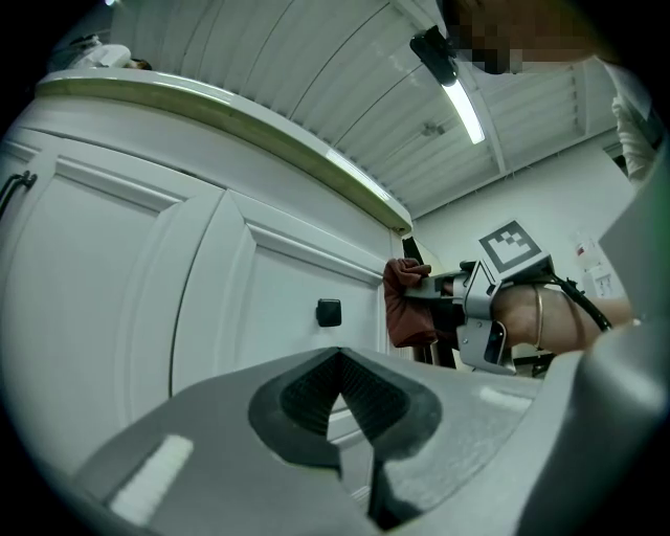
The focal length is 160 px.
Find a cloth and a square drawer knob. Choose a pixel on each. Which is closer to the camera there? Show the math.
Cloth: at (409, 305), depth ≈ 22.1 cm
Square drawer knob: at (329, 311), depth ≈ 17.1 cm
Compare the depths: 17.1 < 22.1
Closer to the camera: square drawer knob
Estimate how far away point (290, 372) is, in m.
0.072
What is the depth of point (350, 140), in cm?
182.6
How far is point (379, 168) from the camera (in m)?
2.163
